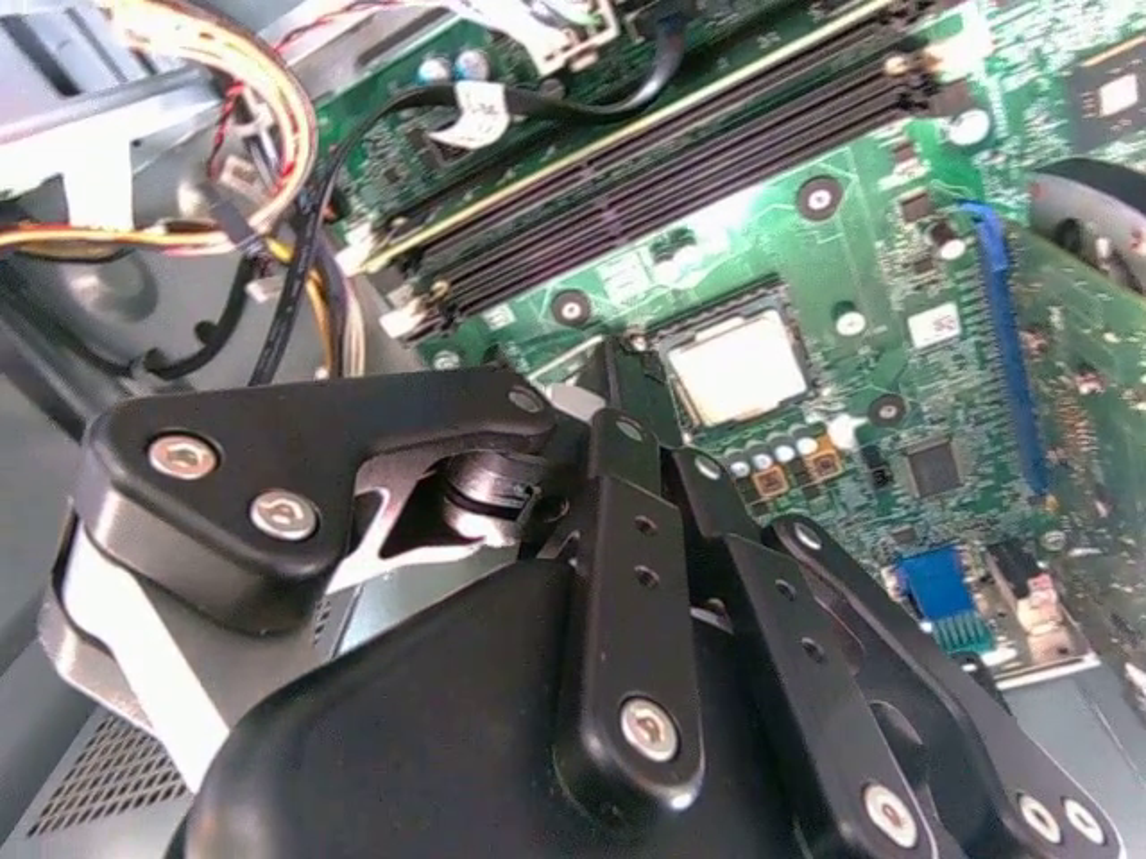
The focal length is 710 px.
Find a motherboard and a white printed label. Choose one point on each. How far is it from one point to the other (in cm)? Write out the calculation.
Motherboard: pixel (810, 231), depth ~ 19.3 cm
White printed label: pixel (933, 326), depth ~ 20.6 cm
Gap in the image plane ~ 4.7 cm
Depth gap = 20.6 - 19.3 = 1.3 cm
Distance = sqrt(gap in the image plane**2 + depth gap**2) = sqrt(4.7**2 + 1.3**2) = 4.9 cm
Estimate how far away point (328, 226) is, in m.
0.20
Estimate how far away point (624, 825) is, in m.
0.06
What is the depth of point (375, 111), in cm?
17.0
